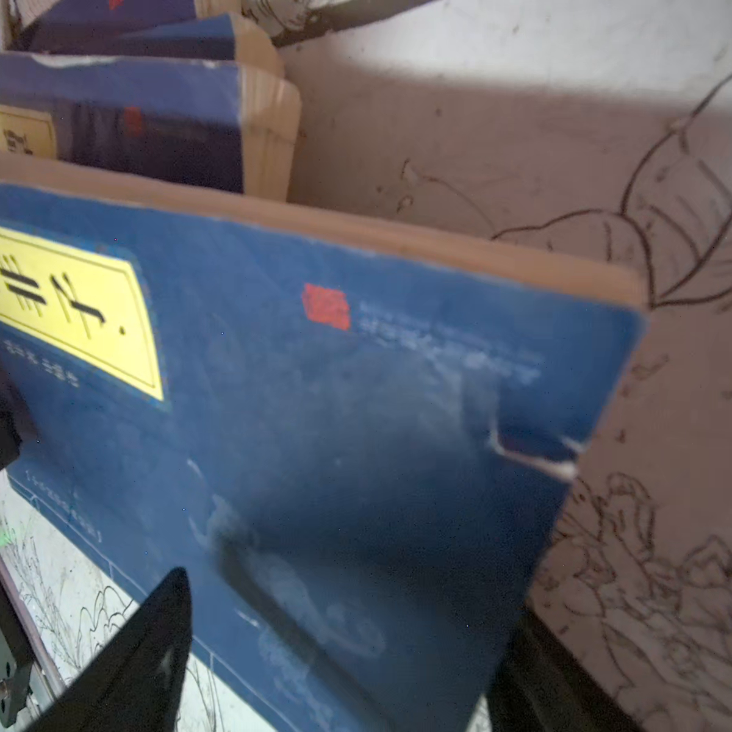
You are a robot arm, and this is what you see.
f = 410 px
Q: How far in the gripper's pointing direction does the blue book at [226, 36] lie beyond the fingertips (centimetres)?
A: 6.1 centimetres
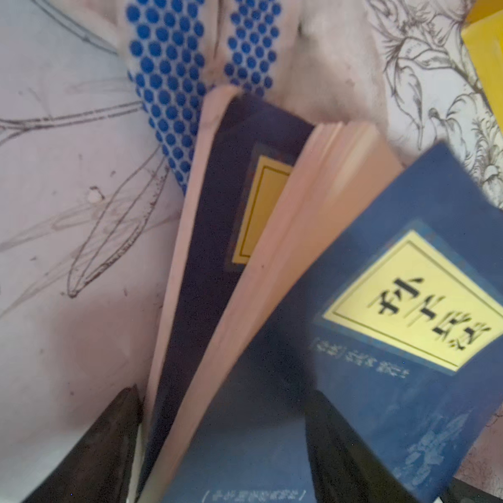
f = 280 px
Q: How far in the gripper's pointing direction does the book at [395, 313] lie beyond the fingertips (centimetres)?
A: 0.6 centimetres
